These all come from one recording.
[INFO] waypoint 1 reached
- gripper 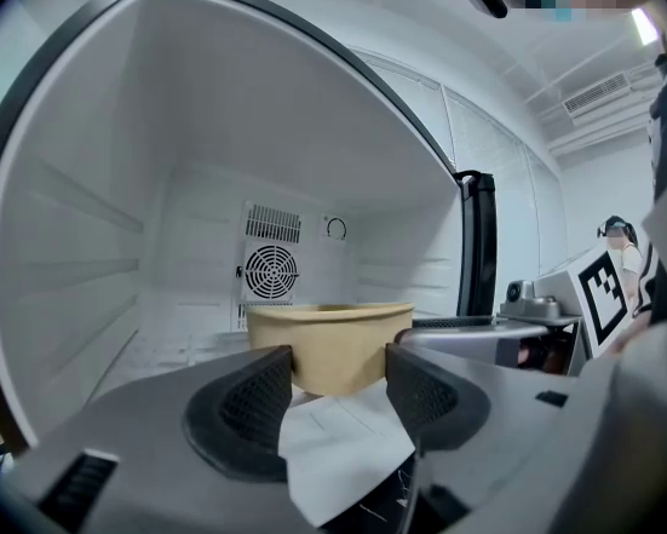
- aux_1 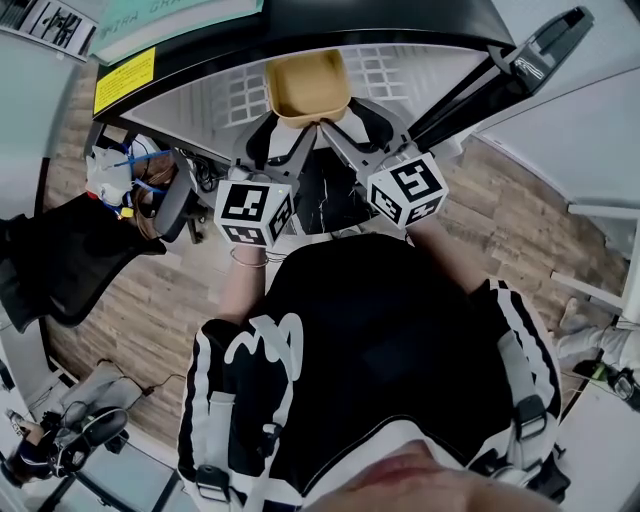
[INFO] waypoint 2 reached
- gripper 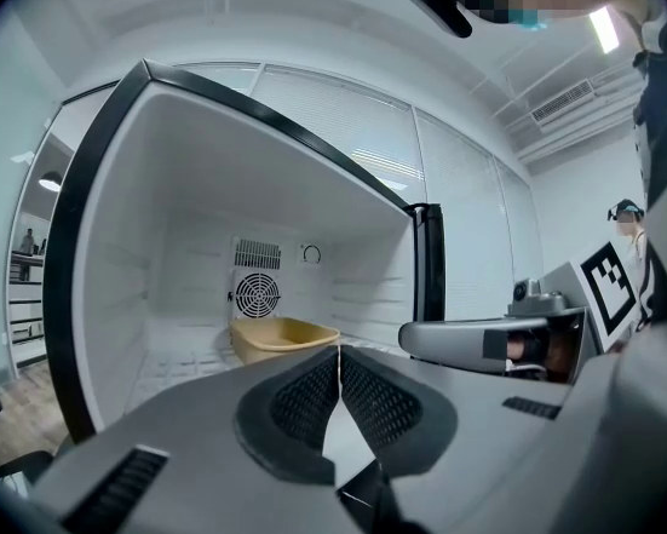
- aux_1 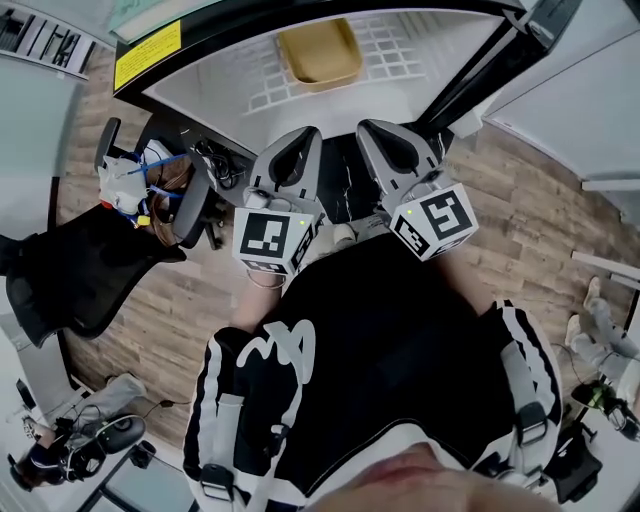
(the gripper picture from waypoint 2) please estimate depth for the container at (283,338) Roughly 32.2 cm from the viewpoint.
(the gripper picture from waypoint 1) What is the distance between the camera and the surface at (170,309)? Depth: 18.9 cm.
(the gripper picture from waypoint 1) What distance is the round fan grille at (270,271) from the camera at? Depth: 26.4 cm.
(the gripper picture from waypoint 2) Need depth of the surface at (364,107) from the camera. It's about 92.0 cm away.
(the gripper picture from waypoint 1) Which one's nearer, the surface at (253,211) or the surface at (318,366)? the surface at (318,366)
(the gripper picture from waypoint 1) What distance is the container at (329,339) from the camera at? Roughly 8.6 cm from the viewpoint.
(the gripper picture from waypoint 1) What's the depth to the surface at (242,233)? Close to 24.6 cm.
